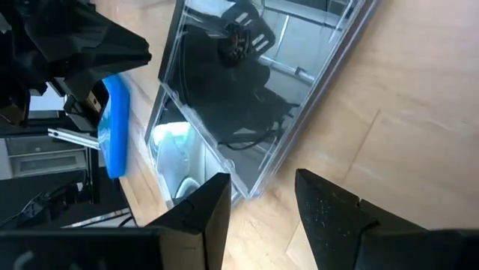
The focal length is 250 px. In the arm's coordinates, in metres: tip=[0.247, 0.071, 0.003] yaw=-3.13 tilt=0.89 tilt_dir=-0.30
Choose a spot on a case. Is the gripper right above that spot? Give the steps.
Case: pixel (255, 55)
Spot straight below the gripper: (292, 170)
Offset right in the image: about -0.030 m
Offset up in the image: about 0.060 m
Image right, in the arm's axes = (cos(yaw), sin(yaw)) = (cos(-3.13), sin(-3.13)) = (-1.000, -0.012)
Image up, in the arm's axes = (-sin(yaw), cos(yaw)) = (0.012, -1.000)
Move = offset right * image right + offset up * image up = -0.030 * (-1.000, -0.012) + 0.060 * (0.012, -1.000) = (0.031, -0.060) m
New position = tip + move = (0.247, 0.071) + (0.031, -0.060) = (0.278, 0.011) m
Length of the move = sqrt(0.031^2 + (-0.060)^2) = 0.068 m
Lined up (within 0.02 m)? 0.068 >= 0.02, so no
